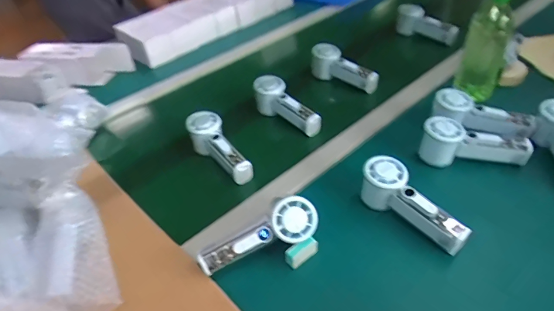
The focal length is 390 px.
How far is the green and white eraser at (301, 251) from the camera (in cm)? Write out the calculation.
Edges: (286, 263), (316, 240)
Real span ≈ 4.7 cm
Span in pixels = √((316 - 286)² + (263 - 240)²) = 38 px
Depth = focal length × real span / span in pixels = 390 × 4.7 / 38 = 48.2 cm
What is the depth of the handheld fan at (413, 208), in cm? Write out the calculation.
Edges: (362, 169), (471, 232)
Real span ≈ 17.2 cm
Span in pixels = √((471 - 362)² + (232 - 169)²) = 126 px
Depth = focal length × real span / span in pixels = 390 × 17.2 / 126 = 53.2 cm
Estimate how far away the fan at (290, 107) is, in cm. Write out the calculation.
Edges: (254, 80), (313, 136)
Real span ≈ 15.4 cm
Span in pixels = √((313 - 254)² + (136 - 80)²) = 81 px
Depth = focal length × real span / span in pixels = 390 × 15.4 / 81 = 74.1 cm
